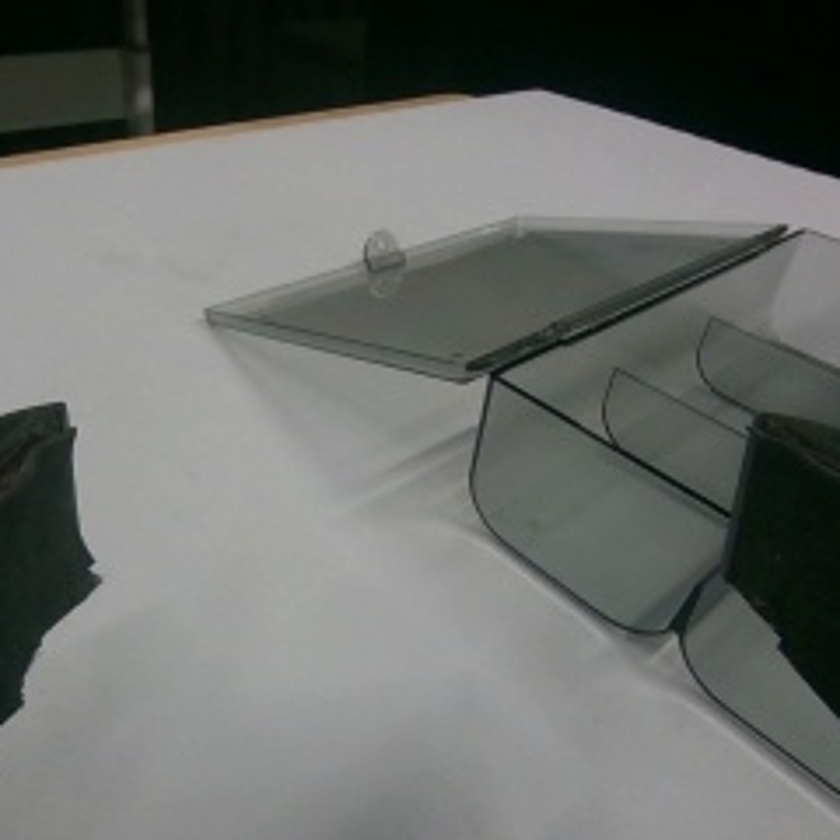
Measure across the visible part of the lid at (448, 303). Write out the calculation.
Physical span: about 15.5 cm
Endpoints: (230, 325), (700, 278)
Apparent span = sqrt((700 - 230)^2 + (325 - 278)^2) = 472 px
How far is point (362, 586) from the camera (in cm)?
18.1
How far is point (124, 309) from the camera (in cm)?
28.0
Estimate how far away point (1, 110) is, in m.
1.604
